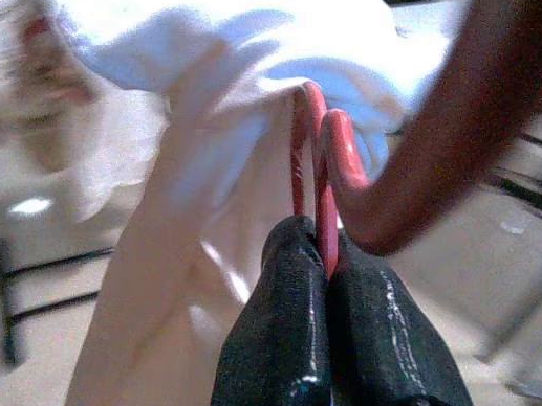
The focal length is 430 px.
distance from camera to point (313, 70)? 129 millimetres.
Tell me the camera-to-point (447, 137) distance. 57 millimetres.
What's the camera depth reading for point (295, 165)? 115 millimetres.
